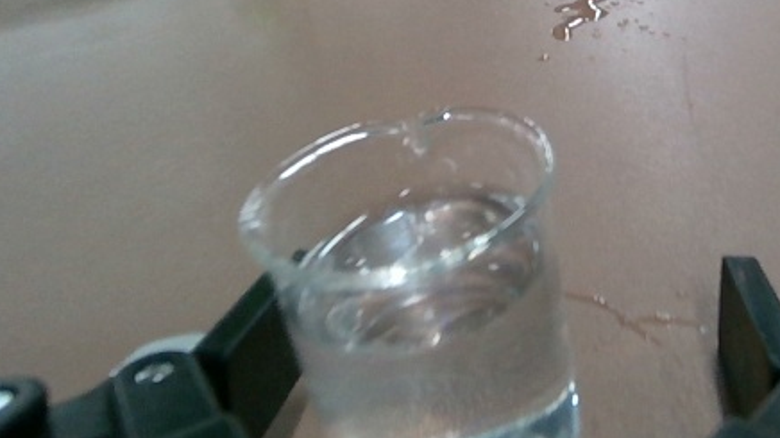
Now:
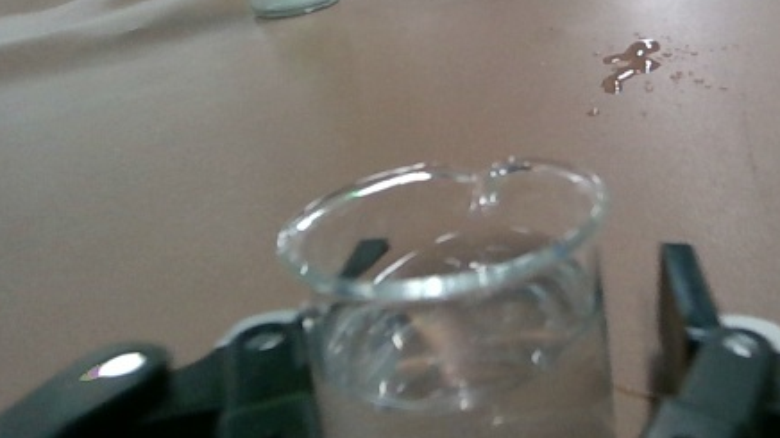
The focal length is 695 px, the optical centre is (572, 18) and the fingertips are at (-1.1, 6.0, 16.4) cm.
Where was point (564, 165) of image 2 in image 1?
[515, 106]
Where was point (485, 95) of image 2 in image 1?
[441, 44]
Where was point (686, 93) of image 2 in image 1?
[631, 39]
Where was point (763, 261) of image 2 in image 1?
[693, 186]
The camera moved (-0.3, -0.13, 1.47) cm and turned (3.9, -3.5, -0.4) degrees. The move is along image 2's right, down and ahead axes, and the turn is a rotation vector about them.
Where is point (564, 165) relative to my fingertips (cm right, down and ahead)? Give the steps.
Match in image 1: (515, 106)
Lens distortion: small, but the parallax is too slight for a reliable depth
Estimated depth: about 24.4 cm
Right of the camera = (x - centre x) * depth / focal length = (564 - 572) * 24.4 / 695 = -0.3 cm
Down from the camera = (y - centre y) * depth / focal length = (165 - 18) * 24.4 / 695 = 5.2 cm
From the fingertips = (right, down, depth) - fingertips = (-0.3, 5.2, 24.4) - (-1.1, 6.0, 16.4) = (0.8, -0.8, 8.0) cm
Would the fingertips close on that exact spot? no
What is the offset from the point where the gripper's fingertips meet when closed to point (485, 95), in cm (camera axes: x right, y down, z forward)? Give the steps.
Match in image 1: (441, 44)
Lens distortion: small
Without the rotation = (441, 44) rotated by (-3.9, 3.5, 0.4) degrees = (484, 90)
Shift in y = 90 - 95 = -5 px, too small to triangulate
Estimated depth: about 32.3 cm
Right of the camera = (x - centre x) * depth / focal length = (485 - 572) * 32.3 / 695 = -4.0 cm
Down from the camera = (y - centre y) * depth / focal length = (95 - 18) * 32.3 / 695 = 3.6 cm
From the fingertips = (right, down, depth) - fingertips = (-4.0, 3.6, 32.3) - (-1.1, 6.0, 16.4) = (-2.9, -2.4, 15.9) cm
Would the fingertips close on that exact spot? no
